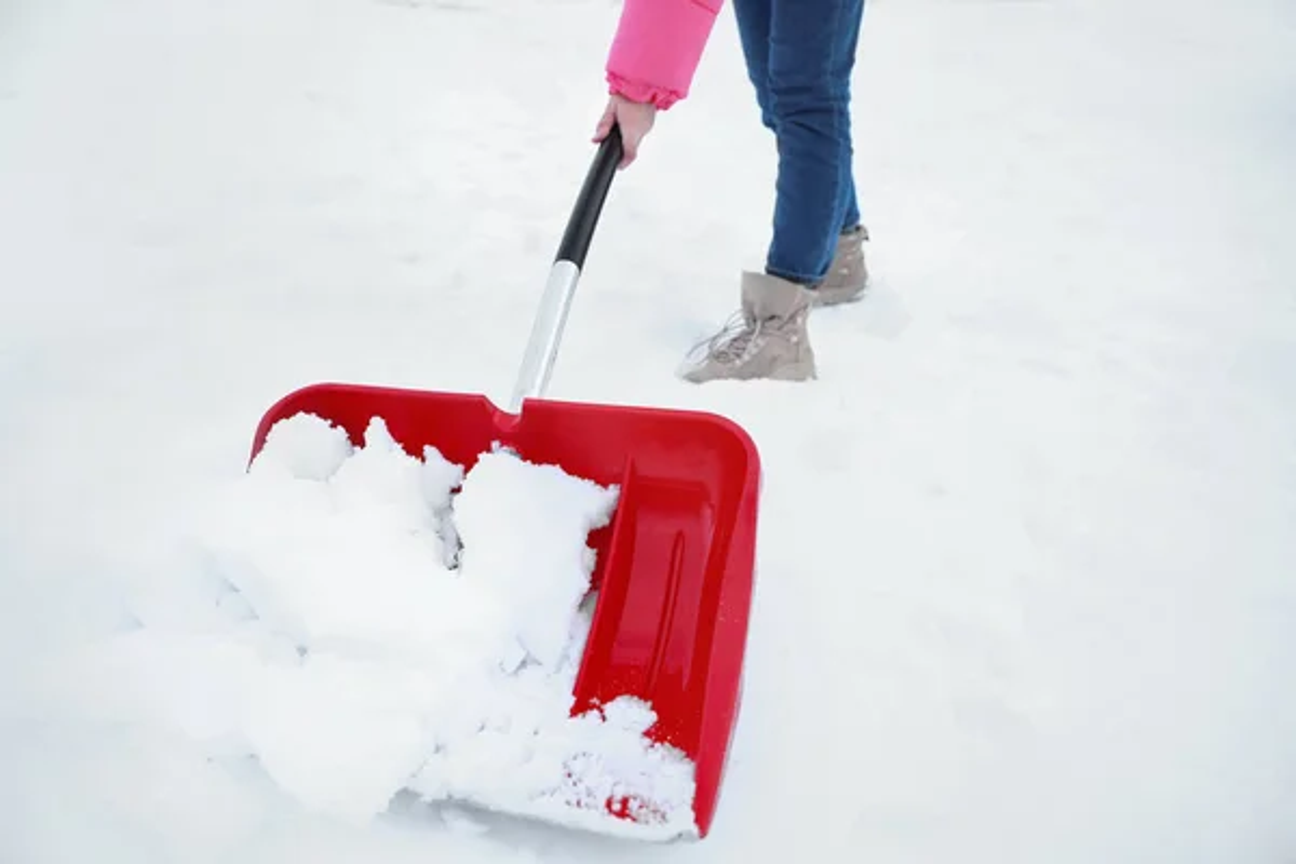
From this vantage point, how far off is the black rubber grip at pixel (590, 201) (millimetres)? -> 1499mm
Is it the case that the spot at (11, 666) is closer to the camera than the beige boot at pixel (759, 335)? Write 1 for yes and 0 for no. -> 1
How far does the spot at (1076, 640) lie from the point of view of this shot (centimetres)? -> 142.3cm
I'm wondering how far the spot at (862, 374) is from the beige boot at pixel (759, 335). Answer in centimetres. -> 17.6cm
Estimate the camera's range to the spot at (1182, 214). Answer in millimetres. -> 2509mm
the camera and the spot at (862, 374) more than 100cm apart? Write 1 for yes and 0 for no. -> 1
